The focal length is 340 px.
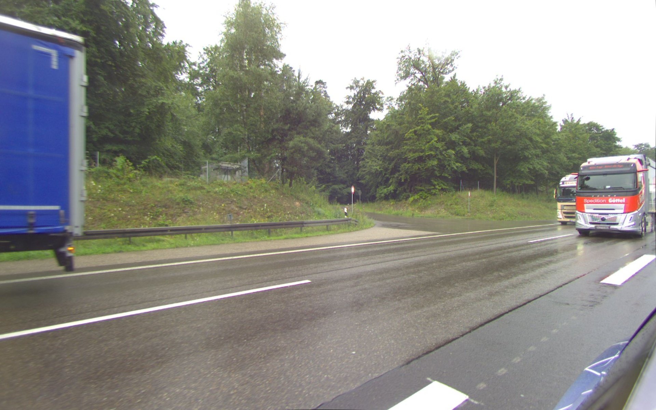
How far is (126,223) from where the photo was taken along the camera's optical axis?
44.7 feet

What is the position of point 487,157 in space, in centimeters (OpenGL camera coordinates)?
(2231, 573, -4631)

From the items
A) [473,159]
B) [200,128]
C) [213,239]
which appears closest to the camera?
[213,239]

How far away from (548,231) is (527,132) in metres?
25.1

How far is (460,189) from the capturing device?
42732mm

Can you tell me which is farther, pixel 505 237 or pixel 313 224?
pixel 313 224

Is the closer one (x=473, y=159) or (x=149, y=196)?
(x=149, y=196)

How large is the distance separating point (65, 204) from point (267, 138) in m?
18.0

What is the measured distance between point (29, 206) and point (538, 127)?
4951 centimetres

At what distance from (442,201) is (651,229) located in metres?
20.4

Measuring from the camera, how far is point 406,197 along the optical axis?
40.1 metres

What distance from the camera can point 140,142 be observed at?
19701 mm

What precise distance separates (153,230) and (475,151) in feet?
132

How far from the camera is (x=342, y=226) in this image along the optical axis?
20.0 metres

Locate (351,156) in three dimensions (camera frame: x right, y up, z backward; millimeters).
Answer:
(5969, 9090, -72916)

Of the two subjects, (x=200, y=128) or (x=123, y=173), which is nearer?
(x=123, y=173)

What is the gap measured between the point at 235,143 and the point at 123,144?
623 centimetres

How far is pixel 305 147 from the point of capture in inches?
780

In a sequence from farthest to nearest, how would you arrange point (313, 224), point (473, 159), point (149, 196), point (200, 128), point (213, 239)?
point (473, 159) > point (200, 128) > point (313, 224) > point (149, 196) > point (213, 239)

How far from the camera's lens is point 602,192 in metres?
16.2

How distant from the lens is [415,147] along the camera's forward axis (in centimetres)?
3787

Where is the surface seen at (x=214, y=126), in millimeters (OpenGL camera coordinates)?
(-6978, 4589, -21744)

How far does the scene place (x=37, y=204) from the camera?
15.8 feet
